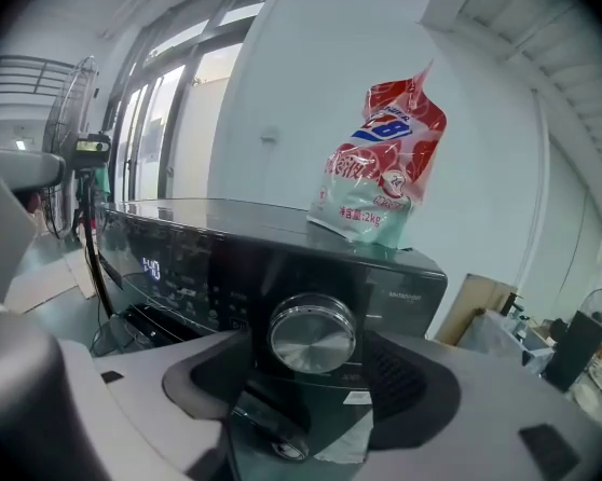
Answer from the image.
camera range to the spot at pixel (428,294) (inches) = 4.1
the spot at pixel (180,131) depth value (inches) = 50.9
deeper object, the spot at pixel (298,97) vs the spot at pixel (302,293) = spot at pixel (298,97)
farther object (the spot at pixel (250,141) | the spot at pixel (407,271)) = spot at pixel (250,141)
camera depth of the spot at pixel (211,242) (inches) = 5.0
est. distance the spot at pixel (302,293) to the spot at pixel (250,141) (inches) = 39.5
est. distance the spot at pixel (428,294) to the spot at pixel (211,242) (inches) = 7.1
